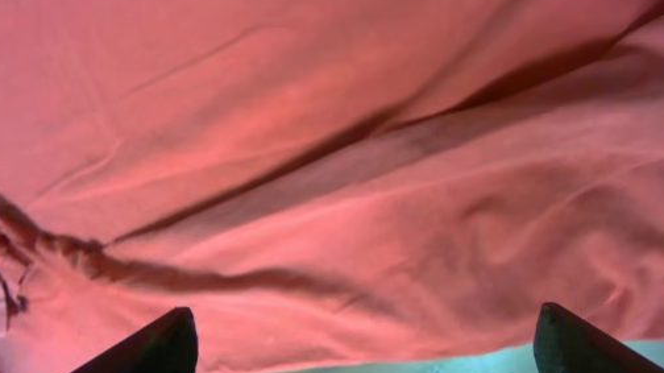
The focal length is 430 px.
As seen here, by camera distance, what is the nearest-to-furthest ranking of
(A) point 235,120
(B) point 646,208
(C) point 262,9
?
(B) point 646,208
(C) point 262,9
(A) point 235,120

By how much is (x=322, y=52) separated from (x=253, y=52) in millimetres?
39

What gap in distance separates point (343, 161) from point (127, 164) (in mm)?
155

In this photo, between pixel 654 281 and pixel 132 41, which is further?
pixel 132 41

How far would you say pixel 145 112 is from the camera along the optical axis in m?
0.269

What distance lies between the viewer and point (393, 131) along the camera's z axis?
21.0 centimetres

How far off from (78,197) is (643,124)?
0.352 m

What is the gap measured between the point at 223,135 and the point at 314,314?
0.125 m

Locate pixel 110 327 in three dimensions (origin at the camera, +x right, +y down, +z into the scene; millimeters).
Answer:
(-186, 119, 372)

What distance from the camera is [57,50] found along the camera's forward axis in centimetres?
27.9

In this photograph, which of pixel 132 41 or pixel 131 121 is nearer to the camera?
pixel 132 41

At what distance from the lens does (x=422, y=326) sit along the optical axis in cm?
24.5

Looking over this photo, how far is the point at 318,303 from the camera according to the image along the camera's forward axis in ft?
0.886

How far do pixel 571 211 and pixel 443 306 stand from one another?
86 millimetres

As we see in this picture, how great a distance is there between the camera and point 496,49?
0.178 meters

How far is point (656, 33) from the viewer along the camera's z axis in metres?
0.153

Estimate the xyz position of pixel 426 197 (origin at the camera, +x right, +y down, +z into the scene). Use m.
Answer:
(0.048, 0.005, 0.215)

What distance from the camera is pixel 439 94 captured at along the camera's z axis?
0.194 m

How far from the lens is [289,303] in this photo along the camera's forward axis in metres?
0.280

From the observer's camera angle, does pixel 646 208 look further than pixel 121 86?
No

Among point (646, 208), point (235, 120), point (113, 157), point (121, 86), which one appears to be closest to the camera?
point (646, 208)

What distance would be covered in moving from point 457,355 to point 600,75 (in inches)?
6.56

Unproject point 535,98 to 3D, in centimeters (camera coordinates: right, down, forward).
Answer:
(8.8, -3.8, 17.8)
